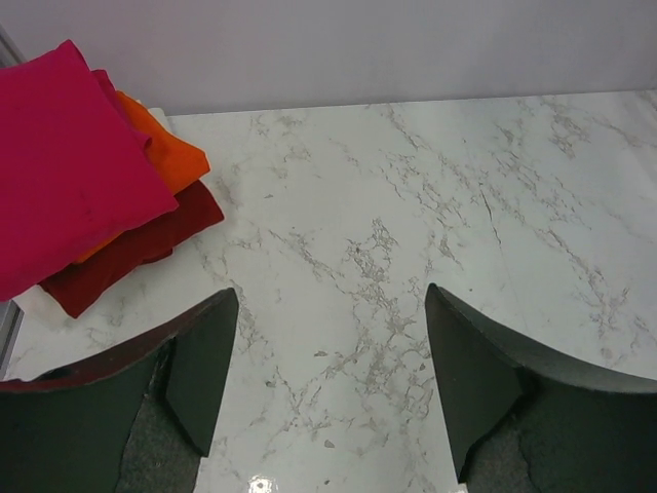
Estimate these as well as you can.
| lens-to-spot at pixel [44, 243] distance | 338 mm. |
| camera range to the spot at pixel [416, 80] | 616 mm. |
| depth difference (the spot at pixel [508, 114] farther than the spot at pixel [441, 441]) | 230 mm. |
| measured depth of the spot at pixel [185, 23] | 513 mm. |
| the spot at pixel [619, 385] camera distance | 62 mm. |
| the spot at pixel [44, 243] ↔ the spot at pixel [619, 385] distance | 401 mm. |
